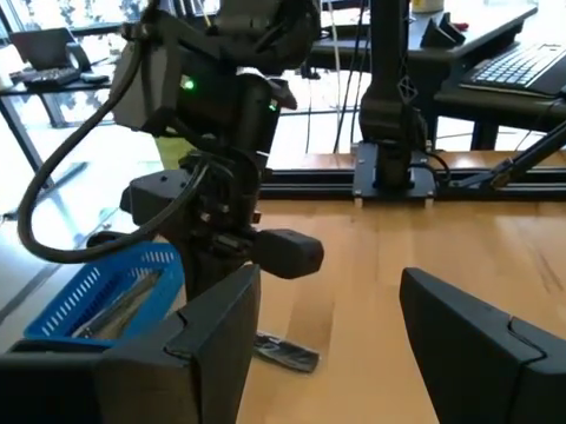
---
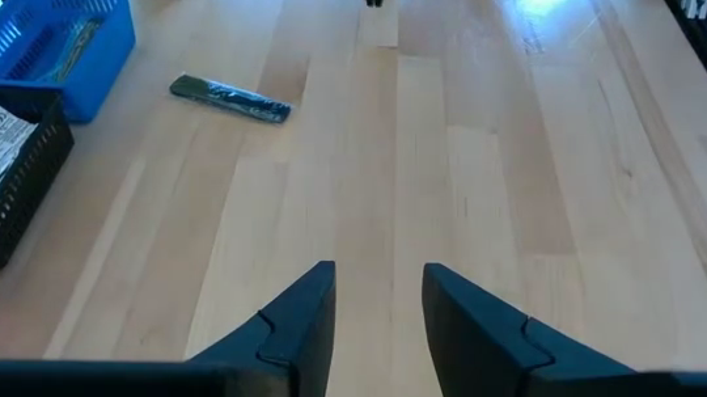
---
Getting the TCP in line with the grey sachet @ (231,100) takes 117 millimetres left and 11 millimetres up.
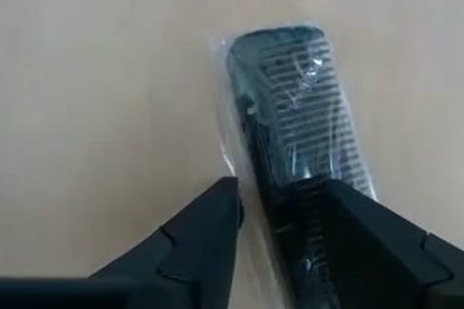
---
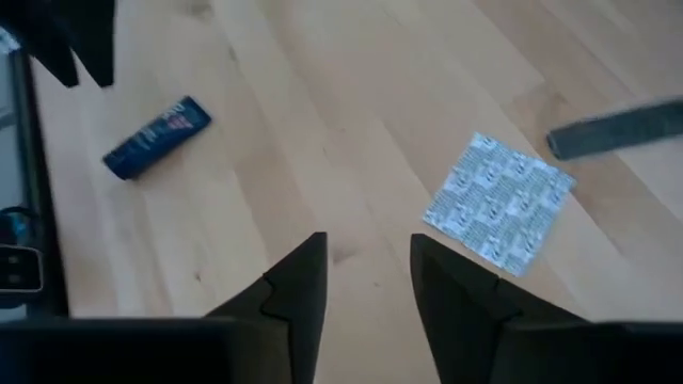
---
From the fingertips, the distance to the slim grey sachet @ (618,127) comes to 276 millimetres.
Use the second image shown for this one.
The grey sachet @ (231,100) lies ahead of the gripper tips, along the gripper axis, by 327 millimetres.
